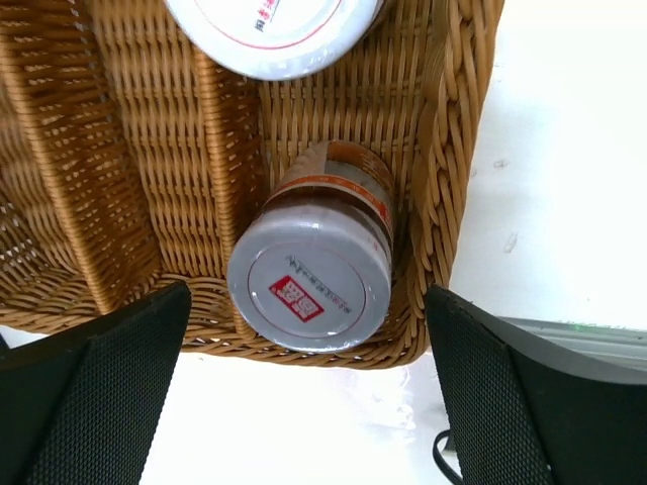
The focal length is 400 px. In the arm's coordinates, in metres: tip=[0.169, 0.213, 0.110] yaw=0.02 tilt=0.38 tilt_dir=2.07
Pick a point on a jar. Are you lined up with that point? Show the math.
Jar: pixel (308, 272)
Going straight down, the gripper lands at: (307, 292)
Offset right in the picture ≈ 0.001 m
Offset up in the picture ≈ 0.012 m
Picture right, in the arm's axes = (cos(yaw), sin(yaw)) = (cos(0.02), sin(0.02)) = (1.000, 0.020)
Picture up, in the arm's axes = (-sin(yaw), cos(yaw)) = (-0.020, 1.000)
Move = offset right × picture right + offset up × picture up = 0.001 × (1.000, 0.020) + 0.012 × (-0.020, 1.000) = (0.001, 0.012) m
Target = tip + move = (0.169, 0.213) + (0.001, 0.012) = (0.170, 0.225) m
Length of the move = √(0.001² + 0.012²) = 0.012 m
Lined up (within 0.02 m)? 0.012 < 0.02, so yes
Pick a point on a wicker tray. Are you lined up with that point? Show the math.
Wicker tray: pixel (145, 154)
Going straight down, the gripper lands at: (307, 292)
Offset right in the picture ≈ -0.121 m
Offset up in the picture ≈ 0.015 m
Picture right, in the arm's axes = (cos(yaw), sin(yaw)) = (cos(0.02), sin(0.02)) = (1.000, 0.020)
Picture up, in the arm's axes = (-sin(yaw), cos(yaw)) = (-0.020, 1.000)
Move = offset right × picture right + offset up × picture up = -0.121 × (1.000, 0.020) + 0.015 × (-0.020, 1.000) = (-0.121, 0.013) m
Target = tip + move = (0.169, 0.213) + (-0.121, 0.013) = (0.048, 0.226) m
Length of the move = √((-0.121)² + 0.013²) = 0.122 m
Lined up (within 0.02 m)? 0.122 ≥ 0.02, so no
